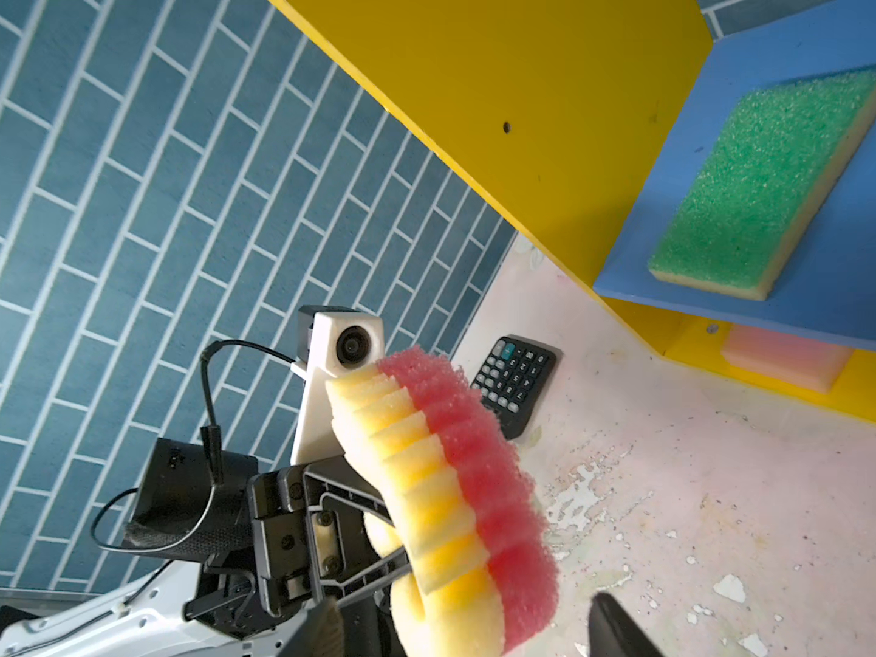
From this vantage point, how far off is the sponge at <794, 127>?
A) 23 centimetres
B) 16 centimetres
A
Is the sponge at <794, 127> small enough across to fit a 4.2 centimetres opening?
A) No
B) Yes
A
